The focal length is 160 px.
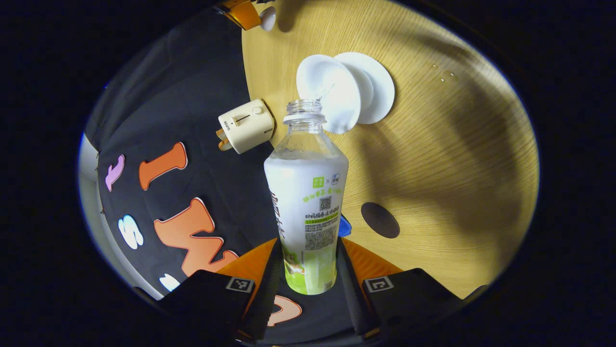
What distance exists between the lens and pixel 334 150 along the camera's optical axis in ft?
0.33

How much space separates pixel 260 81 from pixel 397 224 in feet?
1.71

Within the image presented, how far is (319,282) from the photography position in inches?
4.87

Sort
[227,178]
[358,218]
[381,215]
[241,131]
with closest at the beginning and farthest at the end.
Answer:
[381,215] → [358,218] → [241,131] → [227,178]

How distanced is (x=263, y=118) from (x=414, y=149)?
44.0 centimetres

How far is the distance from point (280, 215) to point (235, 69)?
969mm

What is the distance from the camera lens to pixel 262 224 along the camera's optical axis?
53.7cm

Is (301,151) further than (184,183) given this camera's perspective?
No

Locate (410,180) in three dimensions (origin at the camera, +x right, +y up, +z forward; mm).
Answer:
(114, -4, 143)

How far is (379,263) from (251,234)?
20.97 inches

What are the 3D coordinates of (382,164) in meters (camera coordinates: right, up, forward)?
(0.093, 0.017, 0.173)

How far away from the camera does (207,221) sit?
1.577ft

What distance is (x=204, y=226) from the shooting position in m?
0.47

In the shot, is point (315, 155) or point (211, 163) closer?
point (315, 155)

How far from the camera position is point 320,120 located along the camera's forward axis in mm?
105

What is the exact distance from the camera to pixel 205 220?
481mm

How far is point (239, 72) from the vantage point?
0.62 meters

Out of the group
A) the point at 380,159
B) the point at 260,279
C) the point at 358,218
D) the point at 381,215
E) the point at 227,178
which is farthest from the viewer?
the point at 227,178

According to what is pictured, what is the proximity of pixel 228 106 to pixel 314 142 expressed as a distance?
0.73m

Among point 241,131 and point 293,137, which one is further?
point 241,131

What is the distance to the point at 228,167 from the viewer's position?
55.9 cm

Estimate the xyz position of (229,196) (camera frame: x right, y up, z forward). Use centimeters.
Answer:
(-29.9, -8.6, 53.4)

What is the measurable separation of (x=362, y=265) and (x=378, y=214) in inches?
6.38
